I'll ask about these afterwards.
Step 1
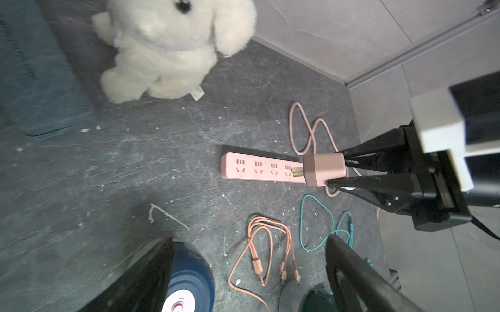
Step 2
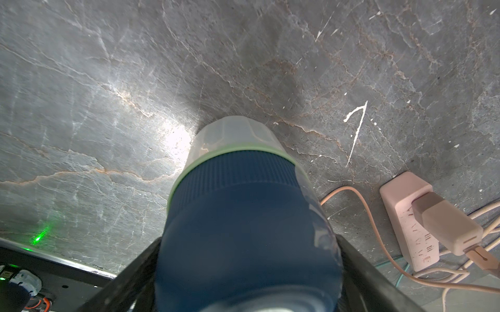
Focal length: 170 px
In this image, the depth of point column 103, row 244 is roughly 18.9 centimeters.
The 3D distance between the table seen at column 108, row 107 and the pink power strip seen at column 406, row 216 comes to 32.5 centimeters.
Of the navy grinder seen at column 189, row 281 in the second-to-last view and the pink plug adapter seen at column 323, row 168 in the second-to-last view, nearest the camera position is the navy grinder.
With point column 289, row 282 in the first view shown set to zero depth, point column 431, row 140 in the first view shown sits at -24.3 centimeters.
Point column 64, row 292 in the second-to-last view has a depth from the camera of 19.3 centimeters.
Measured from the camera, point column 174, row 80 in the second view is 12.5 centimeters away.
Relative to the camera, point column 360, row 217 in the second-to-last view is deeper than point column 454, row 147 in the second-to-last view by 47.1 centimeters.
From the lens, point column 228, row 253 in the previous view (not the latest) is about 30.6 centimeters away.
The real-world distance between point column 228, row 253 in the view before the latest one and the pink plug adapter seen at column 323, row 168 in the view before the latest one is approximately 22.1 centimeters.
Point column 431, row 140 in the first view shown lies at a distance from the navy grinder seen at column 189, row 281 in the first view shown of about 22.5 centimeters.
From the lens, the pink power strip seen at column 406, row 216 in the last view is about 21.4 centimeters away.
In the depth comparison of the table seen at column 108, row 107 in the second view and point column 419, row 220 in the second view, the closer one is the table seen at column 108, row 107 in the second view.
